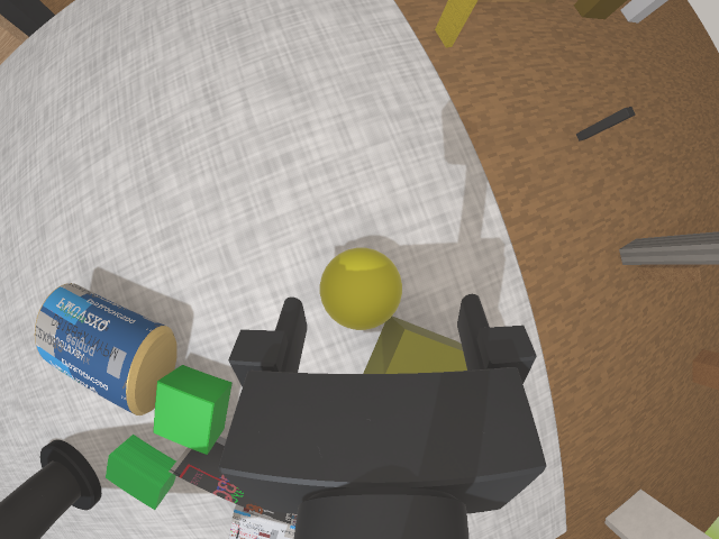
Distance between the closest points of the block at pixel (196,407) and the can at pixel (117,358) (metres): 0.005
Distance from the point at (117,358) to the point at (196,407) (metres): 0.065
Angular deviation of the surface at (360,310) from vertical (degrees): 64
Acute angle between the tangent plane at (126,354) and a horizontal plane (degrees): 32
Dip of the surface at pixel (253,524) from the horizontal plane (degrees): 0
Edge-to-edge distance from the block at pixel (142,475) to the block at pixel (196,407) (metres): 0.056
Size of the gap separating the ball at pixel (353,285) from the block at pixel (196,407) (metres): 0.103
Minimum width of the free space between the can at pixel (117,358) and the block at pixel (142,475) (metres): 0.061
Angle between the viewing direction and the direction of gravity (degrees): 4
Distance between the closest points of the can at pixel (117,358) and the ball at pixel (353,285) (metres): 0.119
